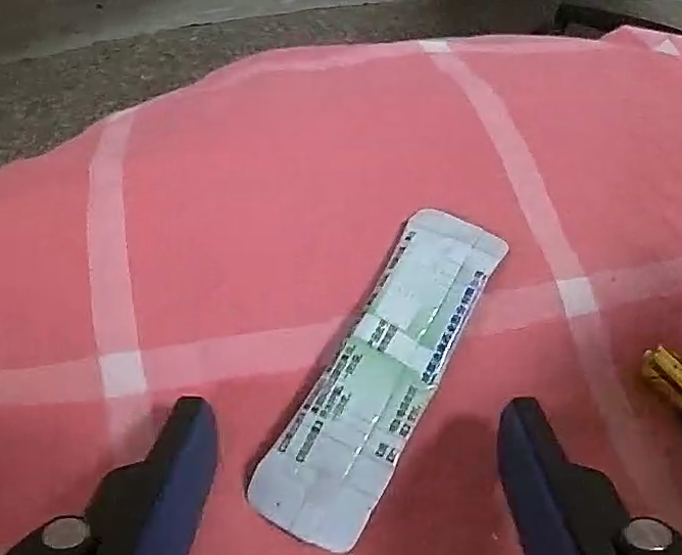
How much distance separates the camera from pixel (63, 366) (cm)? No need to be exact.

11 cm

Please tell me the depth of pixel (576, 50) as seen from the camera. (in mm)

190 mm

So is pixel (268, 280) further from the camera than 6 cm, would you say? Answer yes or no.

yes

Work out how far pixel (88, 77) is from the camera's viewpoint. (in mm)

879 mm

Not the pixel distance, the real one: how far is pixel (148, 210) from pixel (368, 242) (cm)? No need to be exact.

5 cm

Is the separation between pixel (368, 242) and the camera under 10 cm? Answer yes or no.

no

